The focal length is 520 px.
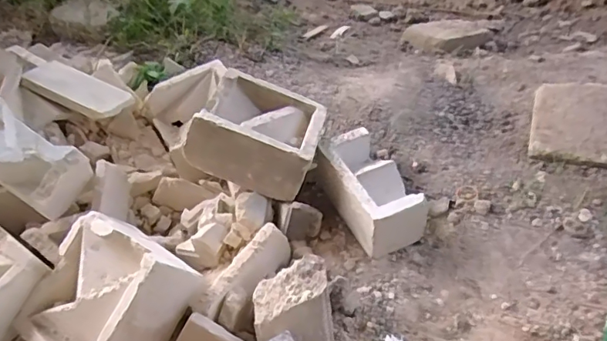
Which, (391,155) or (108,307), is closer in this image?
(108,307)

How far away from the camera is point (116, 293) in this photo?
0.70 metres

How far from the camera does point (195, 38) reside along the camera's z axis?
1297 millimetres

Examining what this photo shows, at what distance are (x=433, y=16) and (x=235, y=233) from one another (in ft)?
4.00

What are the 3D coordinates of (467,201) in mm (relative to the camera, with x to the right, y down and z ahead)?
(278, 52, 873)

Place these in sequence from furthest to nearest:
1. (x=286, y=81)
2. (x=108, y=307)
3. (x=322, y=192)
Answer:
(x=286, y=81)
(x=322, y=192)
(x=108, y=307)

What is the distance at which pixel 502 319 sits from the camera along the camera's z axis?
28.69 inches

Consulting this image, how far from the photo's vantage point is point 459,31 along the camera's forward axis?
4.833 feet

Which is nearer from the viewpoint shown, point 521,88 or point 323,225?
point 323,225

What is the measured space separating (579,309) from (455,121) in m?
0.45

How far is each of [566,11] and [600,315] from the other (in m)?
1.27

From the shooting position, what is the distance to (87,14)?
136.1 cm

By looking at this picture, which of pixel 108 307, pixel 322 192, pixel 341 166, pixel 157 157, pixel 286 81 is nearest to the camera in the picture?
pixel 108 307

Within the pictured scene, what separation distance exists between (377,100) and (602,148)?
1.394 ft

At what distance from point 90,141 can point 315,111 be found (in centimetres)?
46.1

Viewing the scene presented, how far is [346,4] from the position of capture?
72.62 inches

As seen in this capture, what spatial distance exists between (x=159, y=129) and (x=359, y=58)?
63.3 cm

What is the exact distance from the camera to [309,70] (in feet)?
4.03

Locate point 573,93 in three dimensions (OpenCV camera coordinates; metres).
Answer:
(0.506, -0.145, 0.957)

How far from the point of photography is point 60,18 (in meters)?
1.36

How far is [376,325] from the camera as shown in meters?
0.75

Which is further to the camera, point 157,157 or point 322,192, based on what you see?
point 157,157

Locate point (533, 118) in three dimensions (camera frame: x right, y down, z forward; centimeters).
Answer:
(42.6, -9.7, 94.7)
